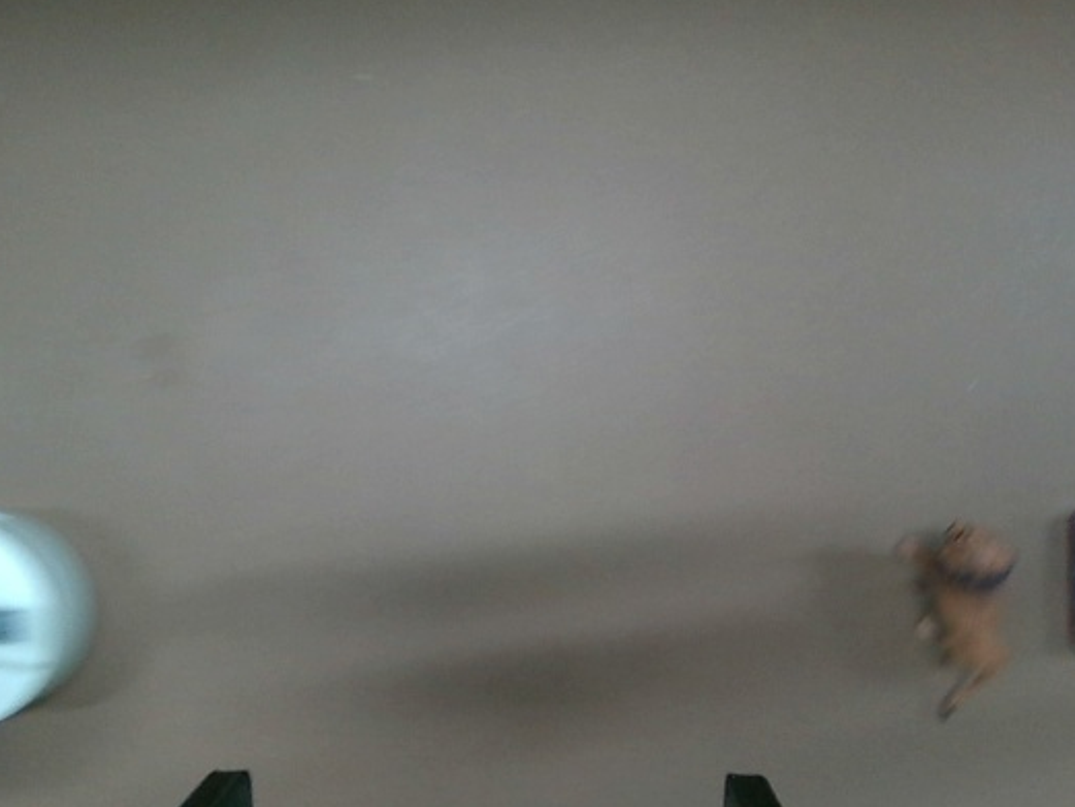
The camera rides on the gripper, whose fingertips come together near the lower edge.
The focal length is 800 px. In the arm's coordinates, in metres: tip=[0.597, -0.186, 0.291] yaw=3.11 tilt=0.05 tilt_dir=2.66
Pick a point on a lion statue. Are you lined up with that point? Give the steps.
Lion statue: pixel (968, 605)
Going straight down, the gripper lands at: (499, 540)
Offset right in the picture ≈ 0.254 m
Offset up in the picture ≈ -0.034 m
Picture right, in the arm's axes = (cos(yaw), sin(yaw)) = (cos(3.11), sin(3.11)) = (-1.000, 0.032)
Picture up, in the arm's axes = (-sin(yaw), cos(yaw)) = (-0.032, -1.000)
Move = offset right × picture right + offset up × picture up = 0.254 × (-1.000, 0.032) + (-0.034) × (-0.032, -1.000) = (-0.253, 0.042) m
New position = tip + move = (0.597, -0.186) + (-0.253, 0.042) = (0.344, -0.144) m
Length of the move = √((-0.253)² + 0.042²) = 0.256 m
Lined up (within 0.02 m)? 0.256 ≥ 0.02, so no
